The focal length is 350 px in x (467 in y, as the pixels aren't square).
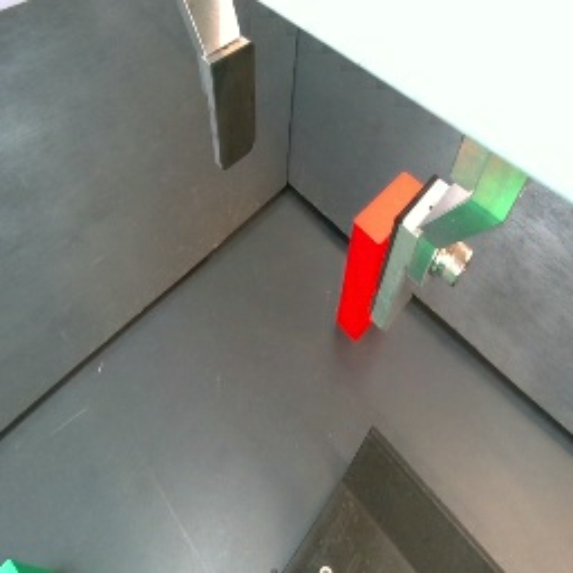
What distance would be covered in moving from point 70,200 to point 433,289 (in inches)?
12.89

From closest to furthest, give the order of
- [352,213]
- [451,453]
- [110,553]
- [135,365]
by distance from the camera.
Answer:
[110,553]
[451,453]
[135,365]
[352,213]

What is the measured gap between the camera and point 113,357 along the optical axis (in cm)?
31.7

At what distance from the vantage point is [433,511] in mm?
228

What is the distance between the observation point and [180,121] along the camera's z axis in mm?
341

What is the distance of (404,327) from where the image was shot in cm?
33.1

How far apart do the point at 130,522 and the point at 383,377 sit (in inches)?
8.63

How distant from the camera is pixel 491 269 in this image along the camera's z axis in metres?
0.303

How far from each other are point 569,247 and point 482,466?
0.487 feet

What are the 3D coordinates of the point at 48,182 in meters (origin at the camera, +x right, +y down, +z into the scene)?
(-0.192, -0.066, 0.287)

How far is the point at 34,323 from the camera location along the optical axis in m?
0.287

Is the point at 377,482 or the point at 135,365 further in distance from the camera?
the point at 135,365

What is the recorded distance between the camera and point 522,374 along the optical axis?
0.290 meters

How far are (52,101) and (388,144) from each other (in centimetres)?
30.3

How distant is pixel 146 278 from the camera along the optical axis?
331mm

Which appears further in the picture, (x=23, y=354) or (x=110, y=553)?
(x=23, y=354)

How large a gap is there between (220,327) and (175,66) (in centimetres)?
19.4

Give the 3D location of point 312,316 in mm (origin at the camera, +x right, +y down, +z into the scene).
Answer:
(31, 20, 337)

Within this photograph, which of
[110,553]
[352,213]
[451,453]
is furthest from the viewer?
[352,213]

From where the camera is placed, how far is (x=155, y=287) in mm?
336

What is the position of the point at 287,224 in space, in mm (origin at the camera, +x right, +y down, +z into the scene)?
(9, -54, 392)

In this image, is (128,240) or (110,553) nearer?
(110,553)

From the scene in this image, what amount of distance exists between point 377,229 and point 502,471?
0.175m
